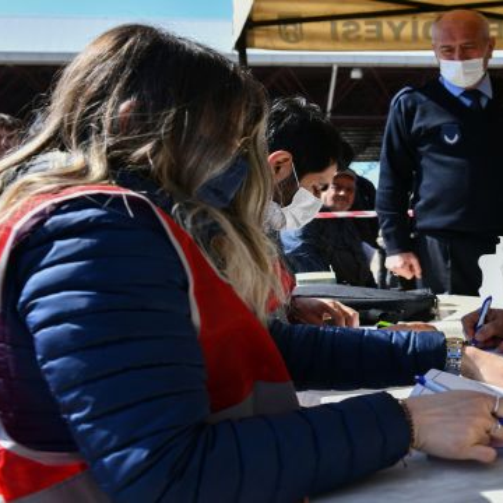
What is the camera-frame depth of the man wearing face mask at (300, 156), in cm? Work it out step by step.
Edge pixels: (295, 96), (297, 229)
Real span parallel to the image plane ≈ 36.6 cm
Span in the image = √((297 − 295)² + (229 − 96)²) = 133 px
Focal length ≈ 720 px
Distance from the camera = focal length × real span ÷ span in the image = 720 × 36.6 ÷ 133 = 198.1 cm
